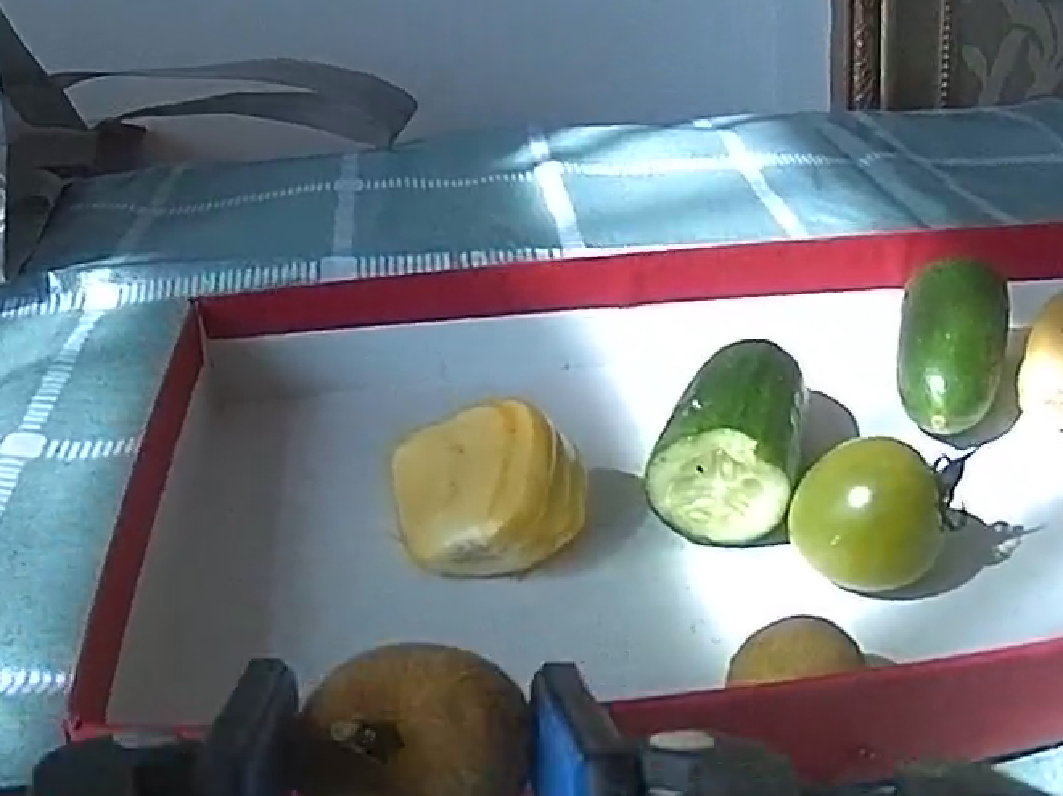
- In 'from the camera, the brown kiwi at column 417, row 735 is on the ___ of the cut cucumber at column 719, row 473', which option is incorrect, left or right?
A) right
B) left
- A)
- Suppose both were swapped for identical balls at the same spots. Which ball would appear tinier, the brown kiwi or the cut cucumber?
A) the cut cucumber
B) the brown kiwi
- A)
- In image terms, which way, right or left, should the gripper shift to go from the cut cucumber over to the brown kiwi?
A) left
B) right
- A)
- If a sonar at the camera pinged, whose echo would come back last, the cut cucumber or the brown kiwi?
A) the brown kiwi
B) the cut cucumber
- B)
